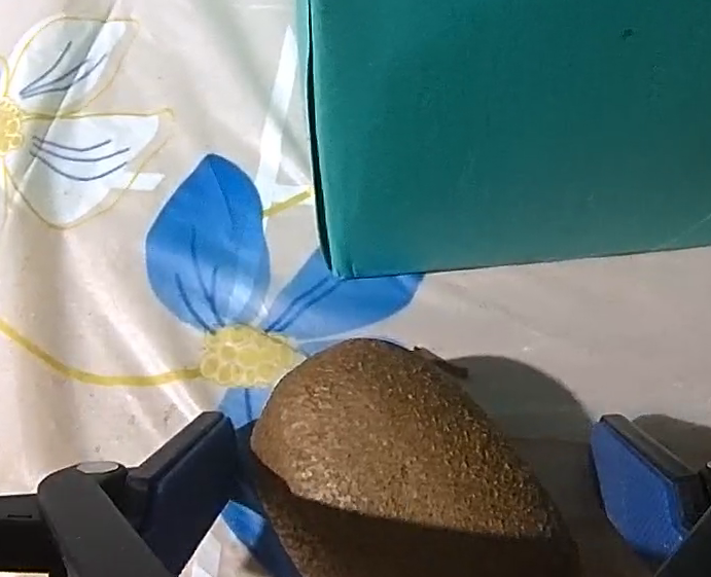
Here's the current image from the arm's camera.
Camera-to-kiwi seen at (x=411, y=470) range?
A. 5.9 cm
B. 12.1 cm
B
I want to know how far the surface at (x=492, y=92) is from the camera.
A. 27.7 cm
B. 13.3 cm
B
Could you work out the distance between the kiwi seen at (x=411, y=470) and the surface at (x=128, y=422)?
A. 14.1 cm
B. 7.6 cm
B
